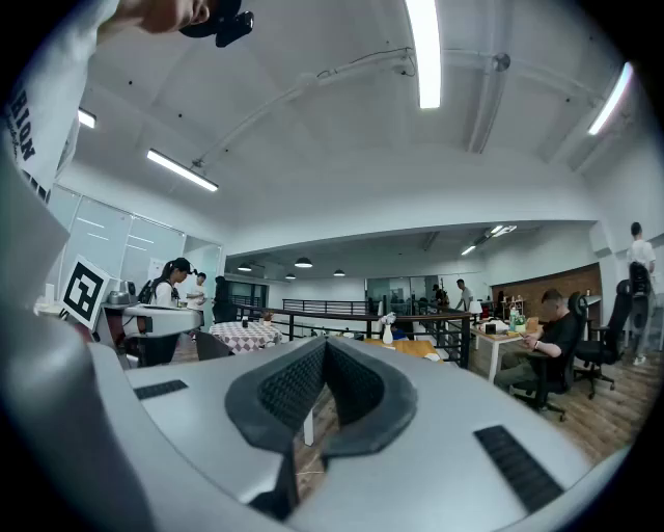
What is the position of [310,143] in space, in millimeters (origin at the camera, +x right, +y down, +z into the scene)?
(-336, -2177, 2472)

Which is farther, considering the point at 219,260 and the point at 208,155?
the point at 219,260

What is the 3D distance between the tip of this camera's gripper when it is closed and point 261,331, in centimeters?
221.8

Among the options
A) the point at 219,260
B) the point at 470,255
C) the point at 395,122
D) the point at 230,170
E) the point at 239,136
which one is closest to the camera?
the point at 395,122

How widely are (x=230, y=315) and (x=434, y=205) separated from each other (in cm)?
420.7

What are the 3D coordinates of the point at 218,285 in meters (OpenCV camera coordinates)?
(-2.432, 0.490, 3.032)

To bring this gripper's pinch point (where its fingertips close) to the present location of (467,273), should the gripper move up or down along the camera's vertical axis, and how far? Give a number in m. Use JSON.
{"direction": "down", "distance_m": 0.401}

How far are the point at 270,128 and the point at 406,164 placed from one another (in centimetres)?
236.2

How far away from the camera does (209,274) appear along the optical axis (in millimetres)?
3314

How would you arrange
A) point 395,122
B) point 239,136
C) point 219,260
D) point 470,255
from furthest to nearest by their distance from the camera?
point 470,255
point 219,260
point 239,136
point 395,122

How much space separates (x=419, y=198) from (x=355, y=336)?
2.082 metres

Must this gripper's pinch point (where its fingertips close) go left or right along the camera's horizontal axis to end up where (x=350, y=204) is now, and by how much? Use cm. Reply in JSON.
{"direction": "right", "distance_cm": 35.5}

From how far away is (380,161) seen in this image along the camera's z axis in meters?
2.421

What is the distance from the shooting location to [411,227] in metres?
2.018

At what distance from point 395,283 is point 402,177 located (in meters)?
5.483

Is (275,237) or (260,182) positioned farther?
(260,182)

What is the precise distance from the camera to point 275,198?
3.292 meters

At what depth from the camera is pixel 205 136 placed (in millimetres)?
1885

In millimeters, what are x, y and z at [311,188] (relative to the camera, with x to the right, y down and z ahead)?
(-340, -1460, 2915)

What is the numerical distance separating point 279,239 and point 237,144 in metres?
2.012

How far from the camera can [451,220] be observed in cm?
179.4

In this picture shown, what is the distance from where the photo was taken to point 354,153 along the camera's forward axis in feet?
8.578

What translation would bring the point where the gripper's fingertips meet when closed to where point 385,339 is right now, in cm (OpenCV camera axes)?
(61.0, 76.4, 143.0)

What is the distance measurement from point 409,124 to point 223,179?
13.177 feet

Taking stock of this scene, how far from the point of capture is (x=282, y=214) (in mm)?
3095

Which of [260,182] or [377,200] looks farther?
[260,182]

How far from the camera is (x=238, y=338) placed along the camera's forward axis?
157.9cm
